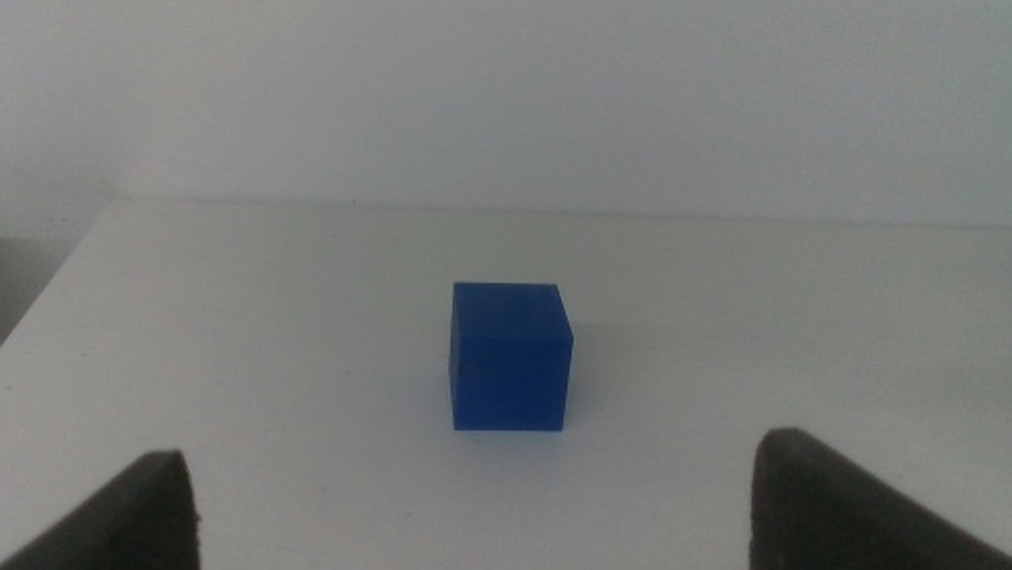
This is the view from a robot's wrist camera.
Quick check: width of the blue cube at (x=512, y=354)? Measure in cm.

5.1 centimetres.

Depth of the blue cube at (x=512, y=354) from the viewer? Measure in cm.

39.0 centimetres.

